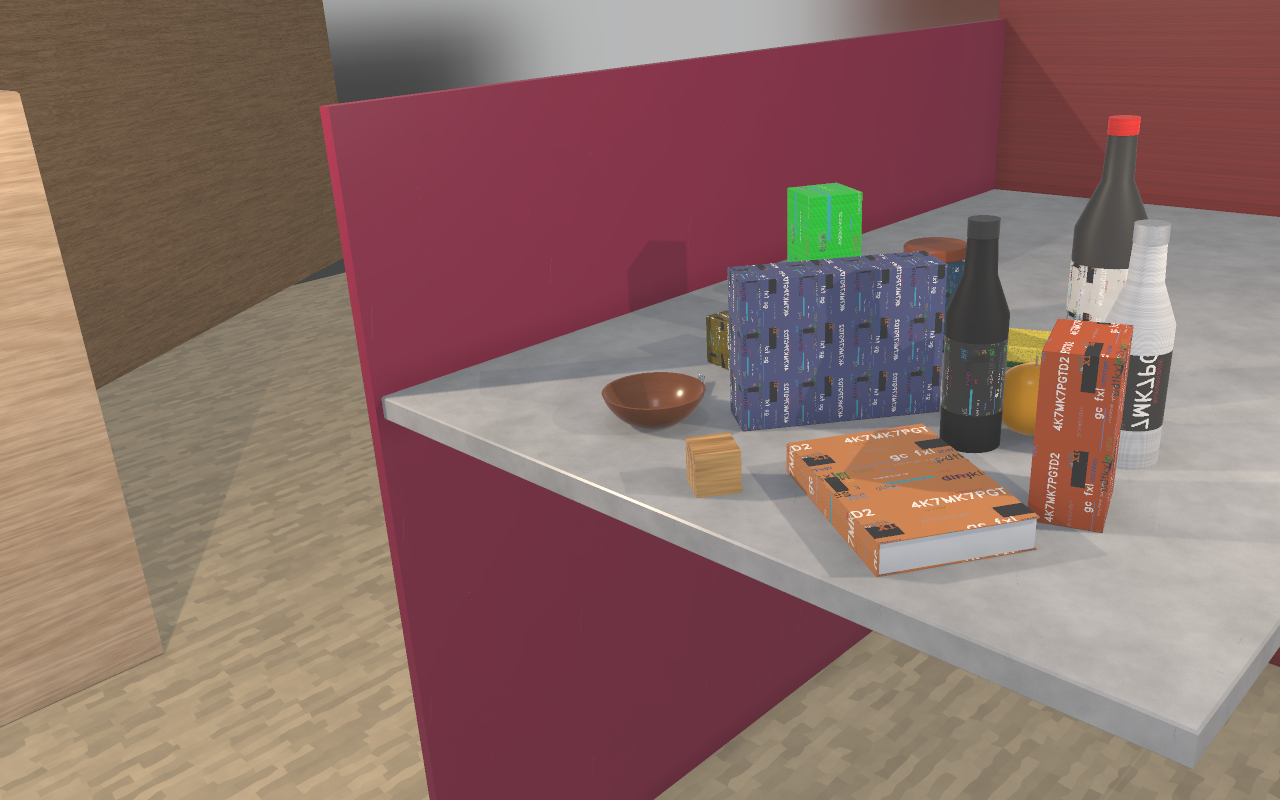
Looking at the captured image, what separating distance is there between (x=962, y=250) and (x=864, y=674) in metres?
1.184

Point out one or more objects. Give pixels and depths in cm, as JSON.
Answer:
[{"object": "bottle", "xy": [1147, 344], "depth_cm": 96.3}]

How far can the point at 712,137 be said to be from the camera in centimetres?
161.9

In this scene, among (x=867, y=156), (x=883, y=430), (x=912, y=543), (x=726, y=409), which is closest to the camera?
(x=912, y=543)

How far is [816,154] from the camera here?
5.951 ft

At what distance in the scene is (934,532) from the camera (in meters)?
0.856

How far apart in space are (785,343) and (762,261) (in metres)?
0.687

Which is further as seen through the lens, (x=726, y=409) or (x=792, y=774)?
(x=792, y=774)

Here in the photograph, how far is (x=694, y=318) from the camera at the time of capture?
1533 mm

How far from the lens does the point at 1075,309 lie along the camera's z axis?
45.43 inches

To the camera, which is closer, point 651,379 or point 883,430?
point 883,430

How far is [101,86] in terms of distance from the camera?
4111 millimetres

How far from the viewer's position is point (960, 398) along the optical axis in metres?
1.047

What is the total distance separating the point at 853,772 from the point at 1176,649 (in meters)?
1.297

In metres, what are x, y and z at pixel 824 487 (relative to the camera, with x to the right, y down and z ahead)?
(0.165, 0.078, 0.946)

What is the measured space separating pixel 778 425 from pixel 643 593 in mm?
687

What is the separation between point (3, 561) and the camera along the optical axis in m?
2.125

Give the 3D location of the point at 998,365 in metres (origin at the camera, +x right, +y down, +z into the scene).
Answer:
(0.349, -0.034, 1.032)
